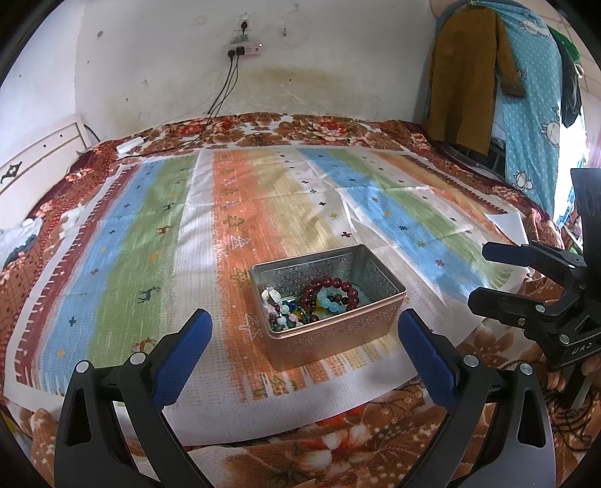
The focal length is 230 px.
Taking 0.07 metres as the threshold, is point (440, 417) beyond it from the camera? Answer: yes
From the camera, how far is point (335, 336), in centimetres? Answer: Point (335, 336) sits about 20.2 centimetres away.
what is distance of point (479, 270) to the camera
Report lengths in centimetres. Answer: I'd estimate 35.2 centimetres.
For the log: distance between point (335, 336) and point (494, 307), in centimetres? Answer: About 14.1 centimetres apart.
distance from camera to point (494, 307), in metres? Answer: That's 0.097 metres.
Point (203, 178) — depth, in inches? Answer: Looks like 22.5 inches.
